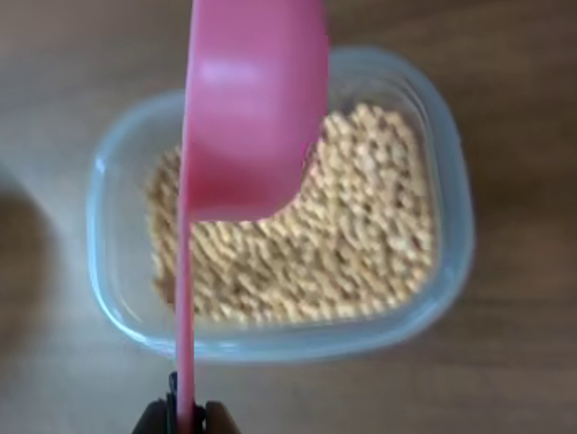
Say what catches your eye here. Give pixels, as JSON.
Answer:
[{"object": "pink scoop", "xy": [255, 79]}]

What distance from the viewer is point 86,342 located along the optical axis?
31.8 centimetres

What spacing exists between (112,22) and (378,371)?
0.894 ft

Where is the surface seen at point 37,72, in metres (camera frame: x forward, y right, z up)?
(0.365, -0.179, 0.104)

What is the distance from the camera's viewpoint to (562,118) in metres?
0.27

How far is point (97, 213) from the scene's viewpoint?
0.803ft

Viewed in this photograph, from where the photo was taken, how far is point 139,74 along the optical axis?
13.33 inches

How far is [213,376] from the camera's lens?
11.49 inches

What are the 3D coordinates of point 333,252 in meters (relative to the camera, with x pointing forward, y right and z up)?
(0.255, 0.019, -0.016)

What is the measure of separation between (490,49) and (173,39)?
17.8cm

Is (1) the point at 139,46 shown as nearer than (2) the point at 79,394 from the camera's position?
No

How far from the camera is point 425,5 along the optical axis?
0.962 ft

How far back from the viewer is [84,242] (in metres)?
0.33

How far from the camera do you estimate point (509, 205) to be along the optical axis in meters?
0.27

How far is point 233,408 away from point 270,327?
0.09m

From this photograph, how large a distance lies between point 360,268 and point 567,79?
12.7 centimetres

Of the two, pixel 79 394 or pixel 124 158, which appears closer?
pixel 124 158

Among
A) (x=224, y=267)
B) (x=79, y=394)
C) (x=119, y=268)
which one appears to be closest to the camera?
(x=119, y=268)
